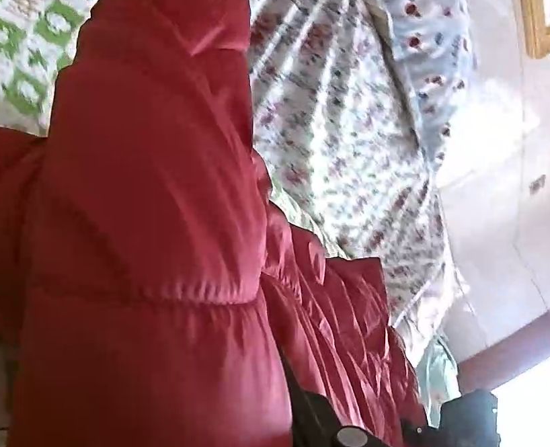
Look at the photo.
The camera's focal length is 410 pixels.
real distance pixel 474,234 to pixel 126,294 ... 1846 mm
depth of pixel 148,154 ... 90 mm
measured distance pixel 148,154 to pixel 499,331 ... 2137 mm
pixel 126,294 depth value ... 77 mm
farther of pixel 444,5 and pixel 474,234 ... pixel 474,234
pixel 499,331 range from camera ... 1798 mm
